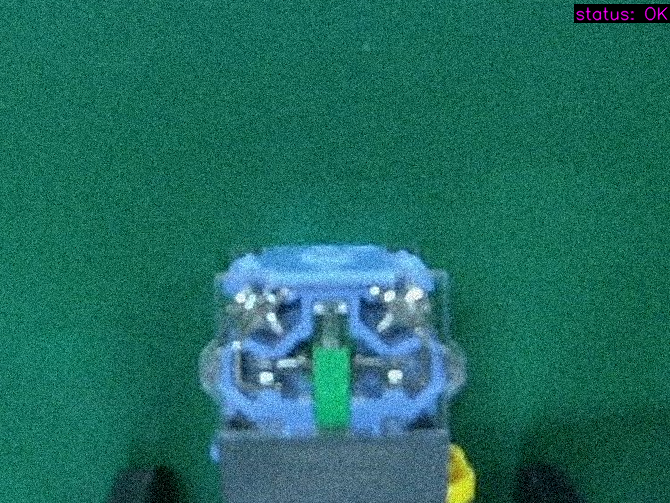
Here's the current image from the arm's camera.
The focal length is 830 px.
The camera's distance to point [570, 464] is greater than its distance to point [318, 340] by 21 millimeters.
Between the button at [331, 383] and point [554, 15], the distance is 67 millimeters.
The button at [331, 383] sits 123 millimeters from the camera.
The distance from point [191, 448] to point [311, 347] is 33 millimeters.
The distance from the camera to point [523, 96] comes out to 133 millimeters.
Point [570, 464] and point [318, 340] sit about 53 millimeters from each other.
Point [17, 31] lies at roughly 127 millimeters from the camera.
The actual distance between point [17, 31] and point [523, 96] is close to 81 millimeters.
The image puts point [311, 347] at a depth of 126 millimeters.
